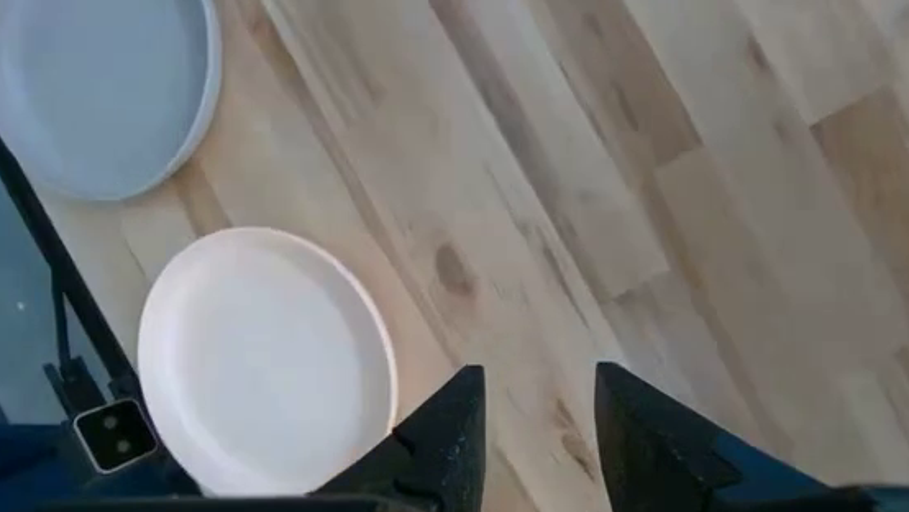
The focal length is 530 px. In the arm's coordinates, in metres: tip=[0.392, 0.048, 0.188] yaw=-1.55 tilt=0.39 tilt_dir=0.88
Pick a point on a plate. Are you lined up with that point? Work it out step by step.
Plate: at (268, 366)
Going straight down, the gripper lands at: (614, 293)
Error right in the image ≈ -0.224 m
Error up in the image ≈ -0.056 m
Image right, in the arm's axes = (cos(yaw), sin(yaw)) = (cos(-1.55), sin(-1.55)) = (0.021, -1.000)
Image up, in the arm's axes = (-sin(yaw), cos(yaw)) = (1.000, 0.021)
Move = error right * image right + error up * image up = -0.224 * (0.021, -1.000) + (-0.056) * (1.000, 0.021) = (-0.061, 0.223) m
Target = tip + move = (0.392, 0.048) + (-0.061, 0.223) = (0.331, 0.271) m
Length of the move = sqrt((-0.061)^2 + 0.223^2) = 0.231 m
Lined up (within 0.02 m)? 0.231 >= 0.02, so no
